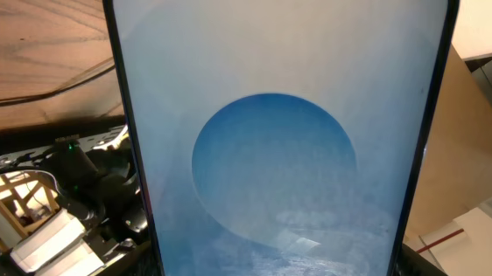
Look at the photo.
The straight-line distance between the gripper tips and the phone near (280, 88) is 57 mm.
